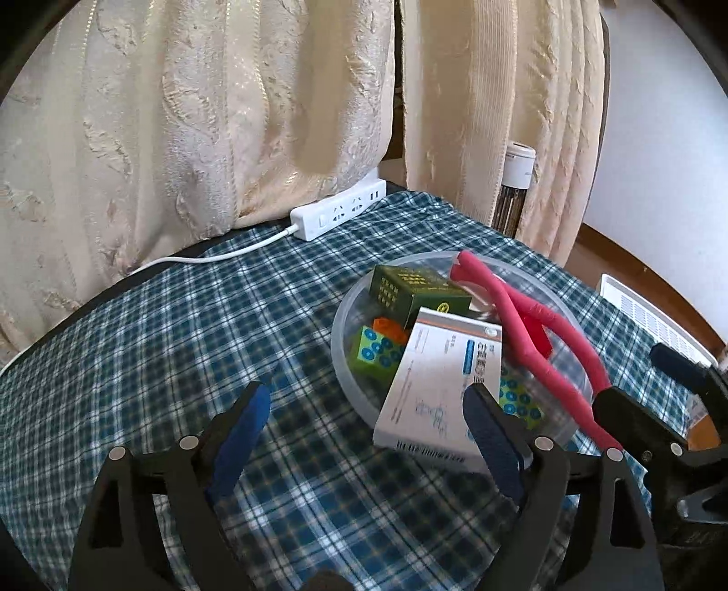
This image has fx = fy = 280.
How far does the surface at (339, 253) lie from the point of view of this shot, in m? About 0.355 m
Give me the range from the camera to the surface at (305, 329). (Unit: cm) About 26.1 cm
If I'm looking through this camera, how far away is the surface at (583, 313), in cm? About 25.9 cm
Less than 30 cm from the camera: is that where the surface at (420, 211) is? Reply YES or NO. NO
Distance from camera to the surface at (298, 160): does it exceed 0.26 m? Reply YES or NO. YES
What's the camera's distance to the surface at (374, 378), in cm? About 18.9 cm
